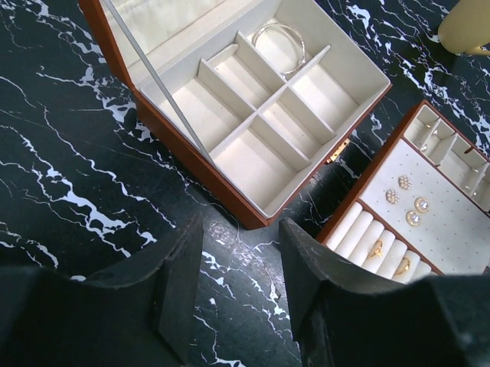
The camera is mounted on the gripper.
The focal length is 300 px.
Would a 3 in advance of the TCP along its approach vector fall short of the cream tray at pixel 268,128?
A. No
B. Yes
B
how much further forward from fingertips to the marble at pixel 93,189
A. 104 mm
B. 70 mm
A
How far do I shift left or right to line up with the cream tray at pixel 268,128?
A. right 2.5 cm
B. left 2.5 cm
A
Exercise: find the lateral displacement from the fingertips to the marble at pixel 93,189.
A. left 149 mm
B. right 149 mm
A
